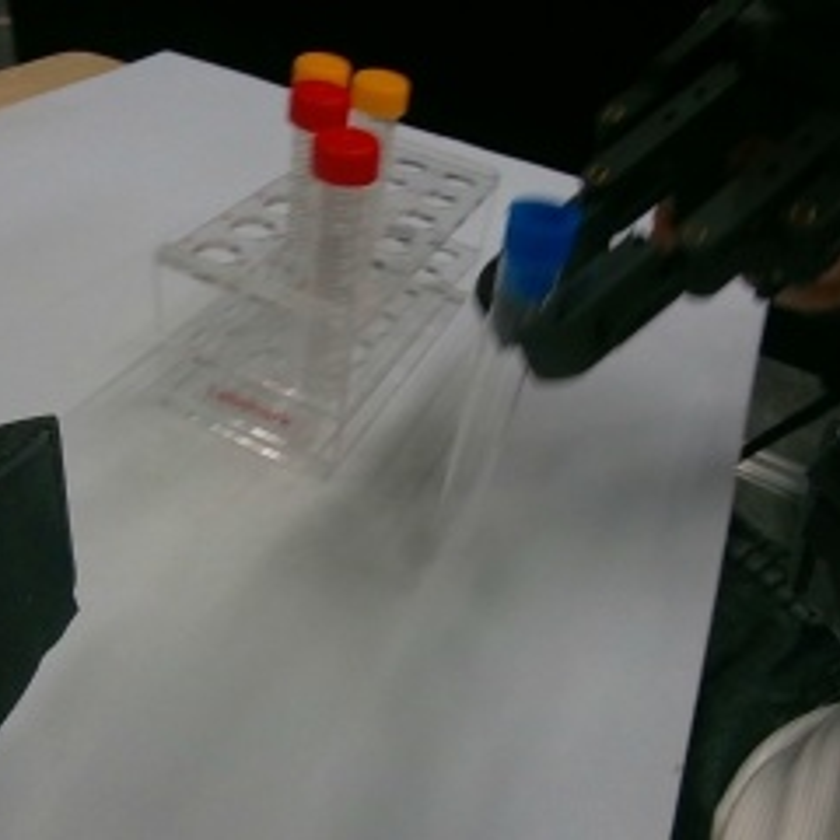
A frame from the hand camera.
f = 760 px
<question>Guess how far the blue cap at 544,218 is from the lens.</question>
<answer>17.2 centimeters</answer>
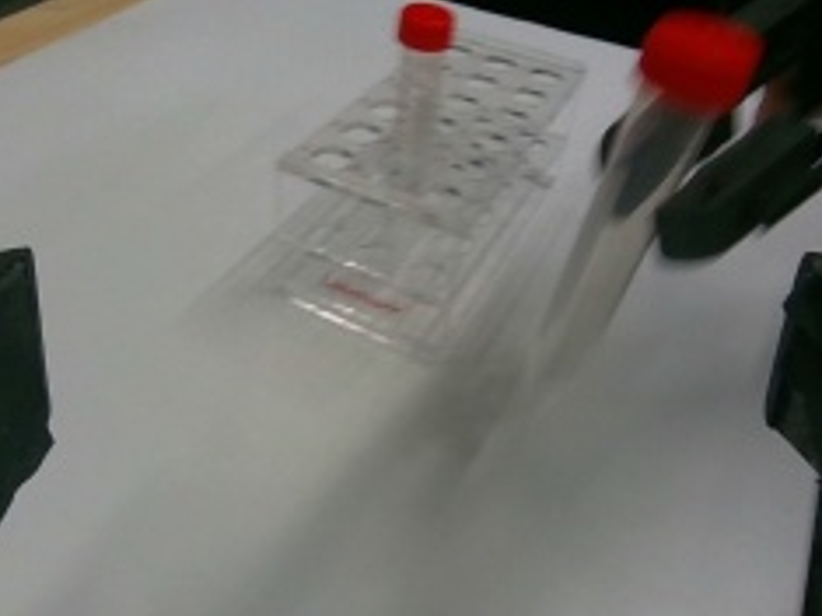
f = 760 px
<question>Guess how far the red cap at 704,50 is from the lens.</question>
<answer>14.2 centimeters</answer>
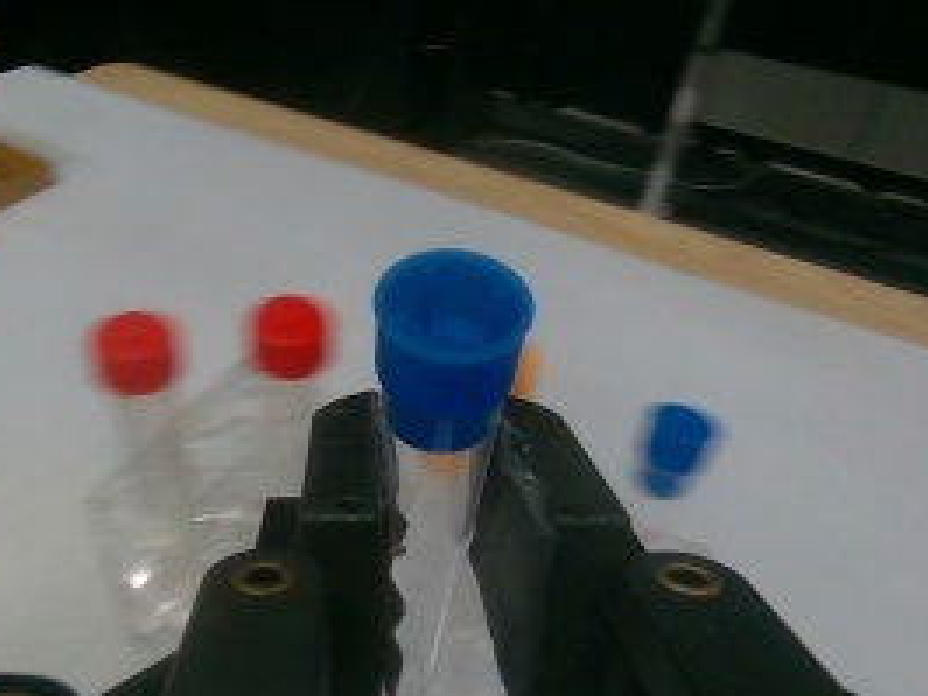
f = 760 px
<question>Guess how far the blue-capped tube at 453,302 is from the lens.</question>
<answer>7.0 centimeters</answer>
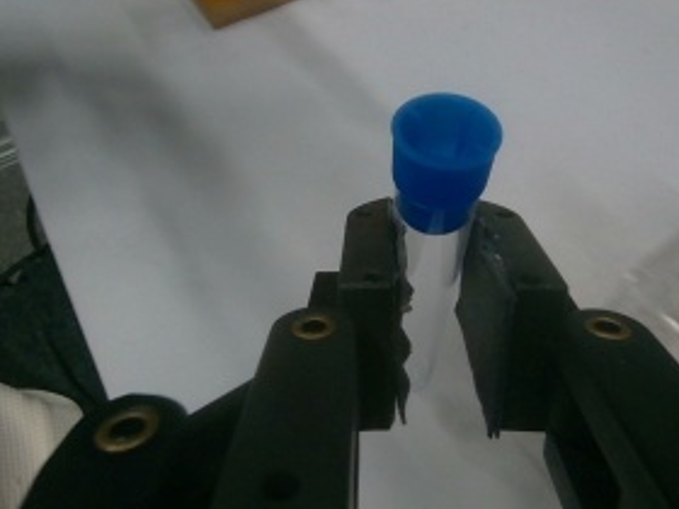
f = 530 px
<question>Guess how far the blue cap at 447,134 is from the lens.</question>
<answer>6.6 centimeters</answer>
